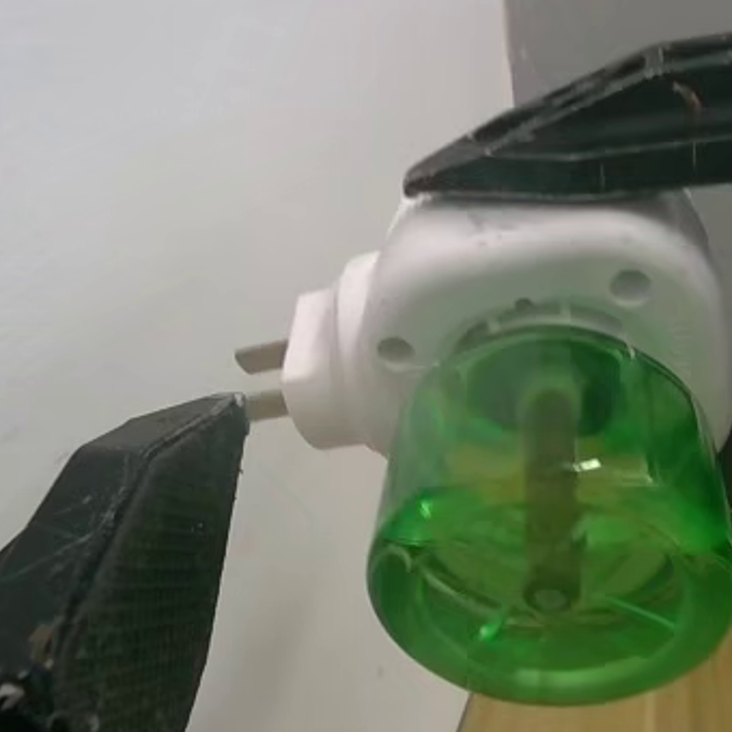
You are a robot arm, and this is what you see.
The green bottle located at (556, 565): how wide?
About 3.9 centimeters

